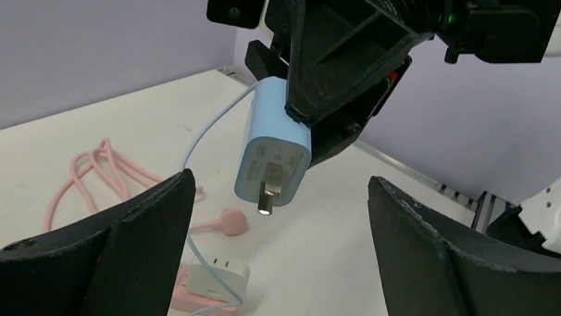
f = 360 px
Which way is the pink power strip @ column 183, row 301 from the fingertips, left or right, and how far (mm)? It comes to 119 millimetres left.
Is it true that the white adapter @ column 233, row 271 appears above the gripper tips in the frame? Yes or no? No.
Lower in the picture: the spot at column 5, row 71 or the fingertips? In the picture, the fingertips appear lower than the spot at column 5, row 71.
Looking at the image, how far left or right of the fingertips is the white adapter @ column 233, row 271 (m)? Roughly 0.058 metres left.
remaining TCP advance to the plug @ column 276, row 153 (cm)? 0.6 centimetres from the fingertips.
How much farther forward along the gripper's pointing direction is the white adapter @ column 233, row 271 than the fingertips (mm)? About 51 millimetres along the axis.
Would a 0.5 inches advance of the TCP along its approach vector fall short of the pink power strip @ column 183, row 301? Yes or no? Yes
